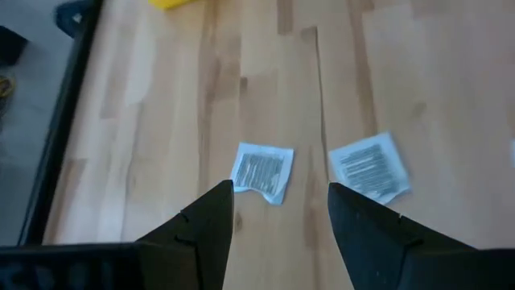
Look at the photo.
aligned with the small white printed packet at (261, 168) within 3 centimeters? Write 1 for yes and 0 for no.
0
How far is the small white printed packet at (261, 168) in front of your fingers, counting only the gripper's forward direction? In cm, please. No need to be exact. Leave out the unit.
13
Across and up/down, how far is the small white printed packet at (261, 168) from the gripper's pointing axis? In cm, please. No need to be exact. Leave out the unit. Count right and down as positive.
-1, 5
